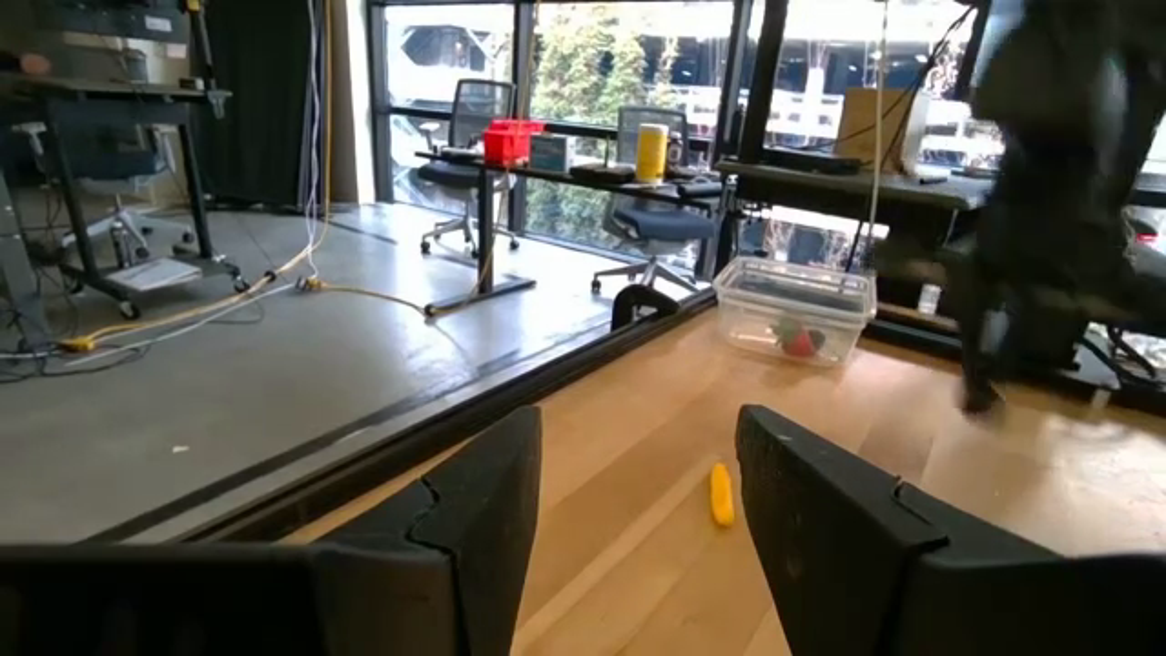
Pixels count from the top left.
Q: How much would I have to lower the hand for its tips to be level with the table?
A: Approx. 19.7 centimeters
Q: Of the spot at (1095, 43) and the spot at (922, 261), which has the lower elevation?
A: The spot at (922, 261)
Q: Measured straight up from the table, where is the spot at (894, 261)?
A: Approx. 15.9 centimeters
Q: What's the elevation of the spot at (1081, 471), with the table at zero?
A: Approx. 0.0 centimeters
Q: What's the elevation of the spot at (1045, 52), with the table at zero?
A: Approx. 29.2 centimeters
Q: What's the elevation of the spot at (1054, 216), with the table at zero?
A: Approx. 20.8 centimeters
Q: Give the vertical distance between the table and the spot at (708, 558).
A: Approx. 0.0 centimeters
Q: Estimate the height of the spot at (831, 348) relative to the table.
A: Approx. 2.2 centimeters
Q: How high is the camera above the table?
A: Approx. 25.7 centimeters
